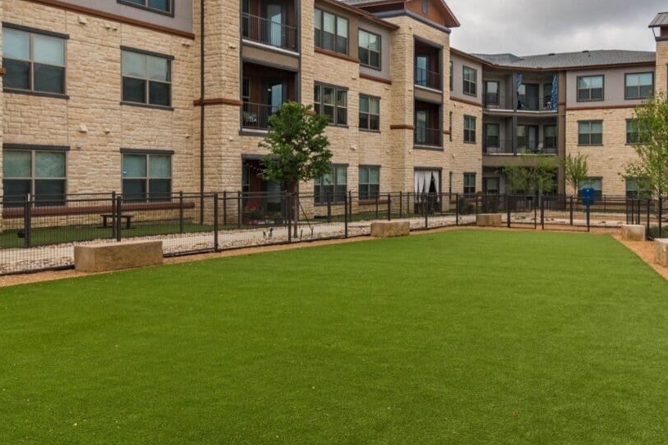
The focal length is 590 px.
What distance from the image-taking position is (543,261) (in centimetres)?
1393

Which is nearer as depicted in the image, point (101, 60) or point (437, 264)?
point (437, 264)

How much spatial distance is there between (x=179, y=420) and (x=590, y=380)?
366cm

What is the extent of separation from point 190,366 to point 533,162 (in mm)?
42159

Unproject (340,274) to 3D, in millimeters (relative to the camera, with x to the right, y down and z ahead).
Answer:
(206, 1054, 12431)

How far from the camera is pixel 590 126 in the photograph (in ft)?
139

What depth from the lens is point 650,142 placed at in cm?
2107

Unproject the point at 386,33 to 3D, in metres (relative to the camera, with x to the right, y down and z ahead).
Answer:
(3.19, -11.29, 34.44)

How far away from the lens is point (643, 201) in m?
20.0

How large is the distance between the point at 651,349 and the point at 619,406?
2034 millimetres

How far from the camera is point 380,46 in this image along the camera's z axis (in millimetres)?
34160

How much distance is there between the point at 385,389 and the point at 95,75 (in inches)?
815

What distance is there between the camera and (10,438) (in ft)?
16.3

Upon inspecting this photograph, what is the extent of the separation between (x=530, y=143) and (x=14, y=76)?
124ft

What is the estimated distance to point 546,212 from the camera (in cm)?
3576

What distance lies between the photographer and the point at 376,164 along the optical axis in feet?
112

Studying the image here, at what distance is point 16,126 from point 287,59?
11335 mm

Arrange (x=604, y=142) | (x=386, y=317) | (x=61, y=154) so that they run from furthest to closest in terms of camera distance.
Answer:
(x=604, y=142)
(x=61, y=154)
(x=386, y=317)

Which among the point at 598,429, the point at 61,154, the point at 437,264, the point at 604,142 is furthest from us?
the point at 604,142

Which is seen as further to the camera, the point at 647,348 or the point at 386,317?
the point at 386,317

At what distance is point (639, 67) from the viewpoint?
3972 cm

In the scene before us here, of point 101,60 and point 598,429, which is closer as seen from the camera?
point 598,429

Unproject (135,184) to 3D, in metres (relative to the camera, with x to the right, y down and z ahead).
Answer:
(-7.42, -1.57, 24.28)
